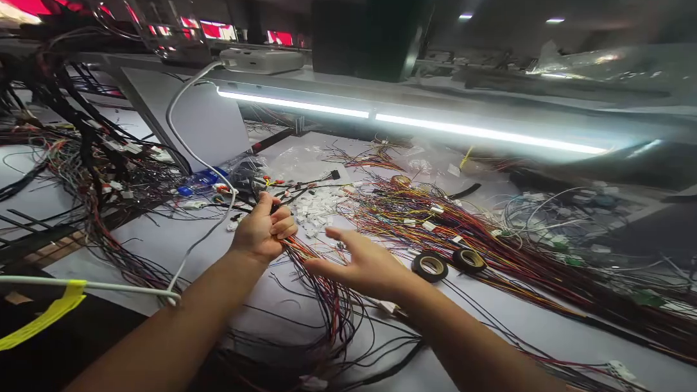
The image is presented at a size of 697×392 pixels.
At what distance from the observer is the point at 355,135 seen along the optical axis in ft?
2.957

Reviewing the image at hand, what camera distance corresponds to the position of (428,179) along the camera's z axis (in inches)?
23.86

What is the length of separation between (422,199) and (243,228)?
0.417 m

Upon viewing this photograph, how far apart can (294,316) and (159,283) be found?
0.240m

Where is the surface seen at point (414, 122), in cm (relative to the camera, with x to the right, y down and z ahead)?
(9.5, -14.3, 28.9)

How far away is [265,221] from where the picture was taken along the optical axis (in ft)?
0.937

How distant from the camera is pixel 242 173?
487 mm

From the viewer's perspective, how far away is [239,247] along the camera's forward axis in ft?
0.873

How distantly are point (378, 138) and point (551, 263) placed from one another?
2.448 ft

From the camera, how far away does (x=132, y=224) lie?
0.448 m

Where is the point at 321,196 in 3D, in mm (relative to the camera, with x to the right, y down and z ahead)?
(-74, 2, 546)

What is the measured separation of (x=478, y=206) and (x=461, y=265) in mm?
234

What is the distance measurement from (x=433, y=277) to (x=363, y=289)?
22.6 cm

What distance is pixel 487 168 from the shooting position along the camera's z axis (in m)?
0.698

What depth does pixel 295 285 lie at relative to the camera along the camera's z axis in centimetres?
36.3

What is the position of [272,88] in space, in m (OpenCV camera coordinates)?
(-0.115, -0.215, 0.294)

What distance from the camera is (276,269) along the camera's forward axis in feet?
1.237
